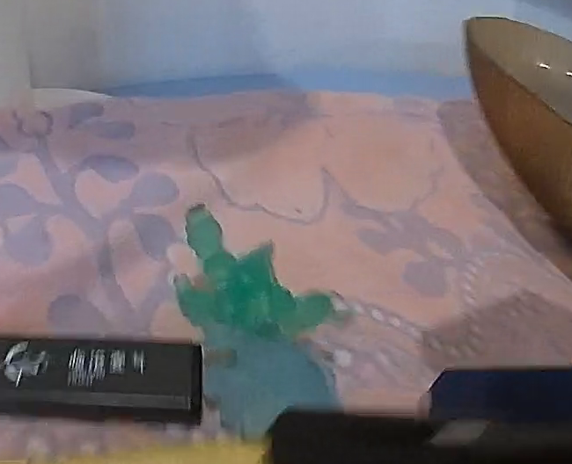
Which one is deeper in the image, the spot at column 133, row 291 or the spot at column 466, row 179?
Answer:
the spot at column 466, row 179
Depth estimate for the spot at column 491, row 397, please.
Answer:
approximately 136 millimeters
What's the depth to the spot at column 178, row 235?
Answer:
approximately 195 millimeters
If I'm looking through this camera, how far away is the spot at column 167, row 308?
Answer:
approximately 171 millimeters
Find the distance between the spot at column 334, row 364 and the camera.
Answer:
approximately 169 millimeters
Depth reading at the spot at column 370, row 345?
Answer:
approximately 179 millimeters
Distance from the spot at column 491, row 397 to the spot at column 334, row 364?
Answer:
approximately 53 millimeters
